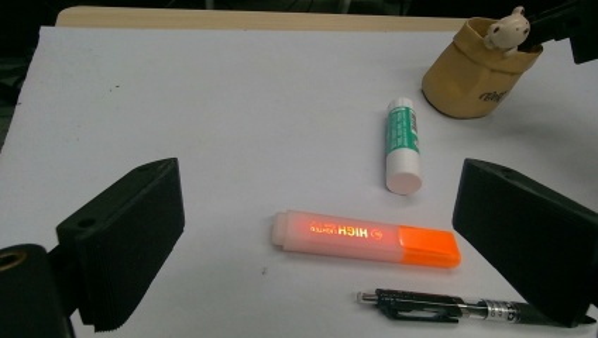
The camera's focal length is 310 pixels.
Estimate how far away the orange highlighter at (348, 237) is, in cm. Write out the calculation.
Real span ≈ 12.2 cm
Edges: (272, 228), (458, 250)
Span in the image = √((458 - 272)² + (250 - 228)²) = 187 px
Distance = focal length × real span / span in the image = 310 × 12.2 / 187 = 20.2 cm
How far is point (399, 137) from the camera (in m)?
0.25
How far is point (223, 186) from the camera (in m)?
0.21
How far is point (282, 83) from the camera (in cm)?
30.2
